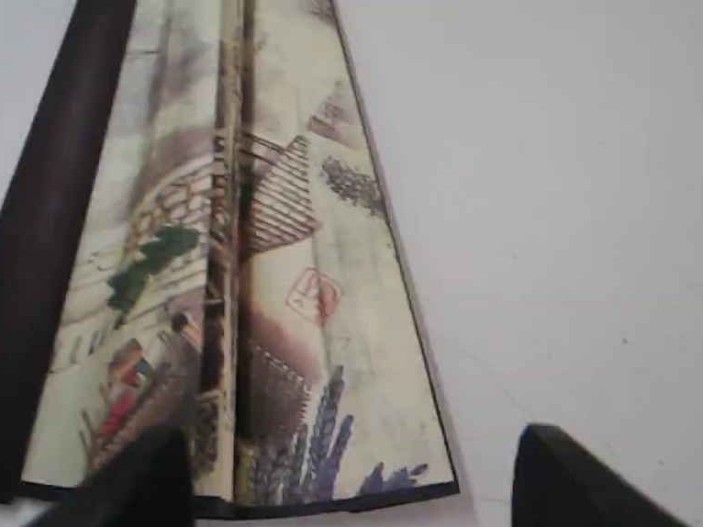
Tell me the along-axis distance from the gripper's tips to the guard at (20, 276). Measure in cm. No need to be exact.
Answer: The approach-axis offset between the TCP and the guard at (20, 276) is 13 cm.
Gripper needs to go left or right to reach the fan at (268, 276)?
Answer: To reach the fan at (268, 276), the hand has to go left.
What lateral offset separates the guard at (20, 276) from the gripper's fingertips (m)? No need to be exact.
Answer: Centering the tool tip on the guard at (20, 276) calls for a sideways translation of 0.09 m left.
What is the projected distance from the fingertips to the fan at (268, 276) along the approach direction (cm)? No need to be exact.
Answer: The approach-axis offset between the TCP and the fan at (268, 276) is 14 cm.
